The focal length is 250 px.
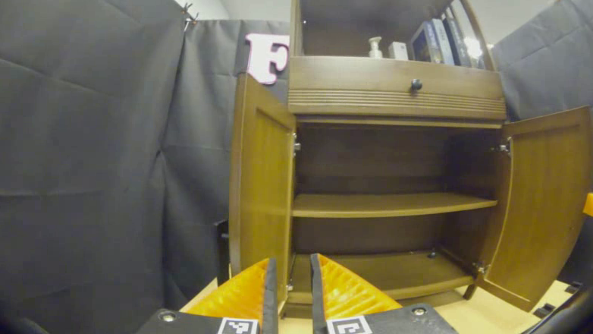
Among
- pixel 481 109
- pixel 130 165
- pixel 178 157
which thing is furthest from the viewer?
pixel 178 157

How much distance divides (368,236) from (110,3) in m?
1.567

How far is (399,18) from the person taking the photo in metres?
0.827

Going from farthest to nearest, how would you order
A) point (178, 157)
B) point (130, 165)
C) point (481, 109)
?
1. point (178, 157)
2. point (130, 165)
3. point (481, 109)

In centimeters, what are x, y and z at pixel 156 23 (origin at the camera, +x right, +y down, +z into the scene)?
(-76.0, -84.6, 92.9)

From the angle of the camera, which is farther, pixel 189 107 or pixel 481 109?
pixel 189 107

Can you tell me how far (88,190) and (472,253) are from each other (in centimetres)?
127.2

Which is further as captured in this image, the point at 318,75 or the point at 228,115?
the point at 228,115

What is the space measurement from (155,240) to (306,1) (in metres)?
1.338

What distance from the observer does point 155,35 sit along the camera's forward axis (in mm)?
938

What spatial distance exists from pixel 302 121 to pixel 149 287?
0.960 meters

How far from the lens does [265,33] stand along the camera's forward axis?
1354 mm

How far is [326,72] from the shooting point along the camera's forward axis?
544 millimetres

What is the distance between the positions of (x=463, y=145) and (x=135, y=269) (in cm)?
132.9

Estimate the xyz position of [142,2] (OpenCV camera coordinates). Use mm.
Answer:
(-805, -927, 780)

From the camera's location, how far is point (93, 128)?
0.638 m

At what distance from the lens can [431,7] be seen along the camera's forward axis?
2.288ft

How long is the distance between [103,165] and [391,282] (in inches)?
41.55

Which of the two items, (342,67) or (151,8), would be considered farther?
(151,8)

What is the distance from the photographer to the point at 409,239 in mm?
851

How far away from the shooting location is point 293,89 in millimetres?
548

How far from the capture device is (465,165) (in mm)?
699

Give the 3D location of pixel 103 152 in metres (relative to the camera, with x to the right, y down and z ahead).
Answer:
(-0.701, -0.030, 0.683)
